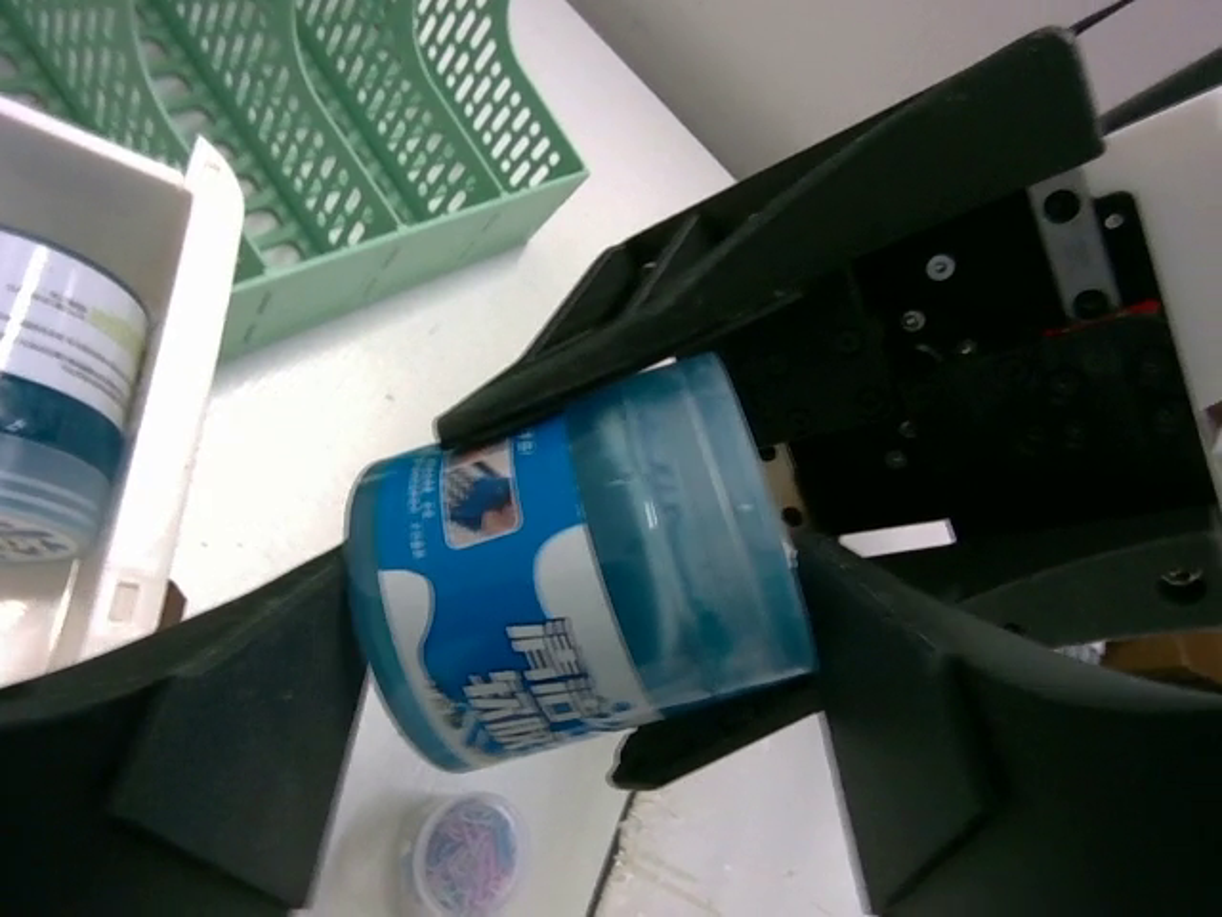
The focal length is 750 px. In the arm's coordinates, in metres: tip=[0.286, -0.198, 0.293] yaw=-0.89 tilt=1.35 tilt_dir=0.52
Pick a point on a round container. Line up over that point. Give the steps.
Round container: at (73, 329)
Spot straight below the gripper: (587, 550)
Error right in the picture ≈ -0.099 m
Error up in the picture ≈ 0.059 m
Picture right, in the arm's axes = (cos(yaw), sin(yaw)) = (cos(-0.89), sin(-0.89)) = (0.629, -0.777)
Picture up, in the arm's axes = (-sin(yaw), cos(yaw)) = (0.777, 0.629)
Move = error right × picture right + error up × picture up = -0.099 × (0.629, -0.777) + 0.059 × (0.777, 0.629) = (-0.016, 0.114) m
Goal = tip + move = (0.286, -0.198) + (-0.016, 0.114) = (0.270, -0.084) m
Distance to move = √((-0.016)² + 0.114²) = 0.115 m
Lined up before the move (within 0.02 m)? 0.115 ≥ 0.02, so no
